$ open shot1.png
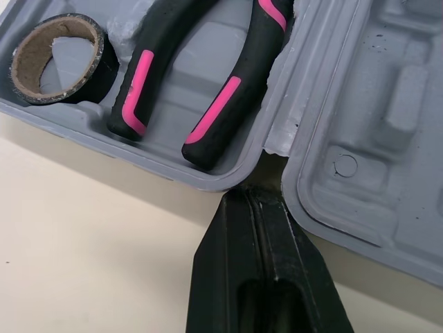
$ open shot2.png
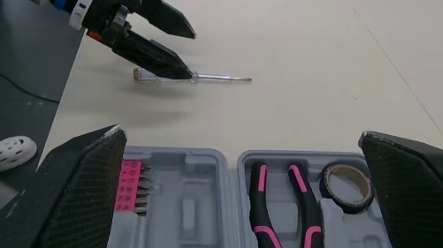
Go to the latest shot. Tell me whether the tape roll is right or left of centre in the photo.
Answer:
right
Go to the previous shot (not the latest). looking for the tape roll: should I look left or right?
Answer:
left
